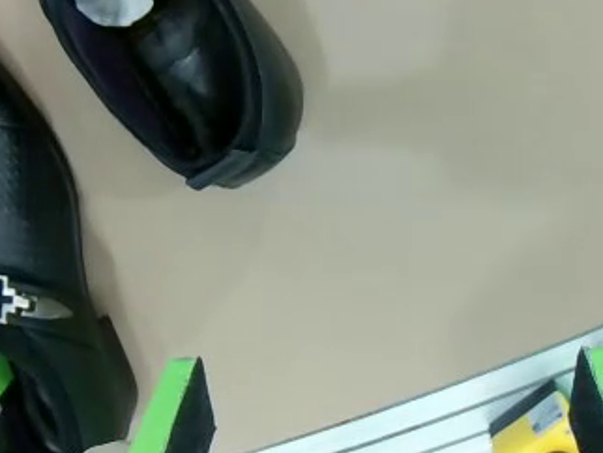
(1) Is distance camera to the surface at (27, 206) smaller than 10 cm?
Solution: Nope.
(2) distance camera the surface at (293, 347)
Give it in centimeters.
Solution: Approx. 39.0 cm.
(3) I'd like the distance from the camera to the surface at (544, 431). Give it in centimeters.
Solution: Approx. 49.6 cm.
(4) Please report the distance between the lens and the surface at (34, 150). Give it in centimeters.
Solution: Approx. 33.6 cm.
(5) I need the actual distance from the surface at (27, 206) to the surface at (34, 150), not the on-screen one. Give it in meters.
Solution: Approx. 0.030 m.
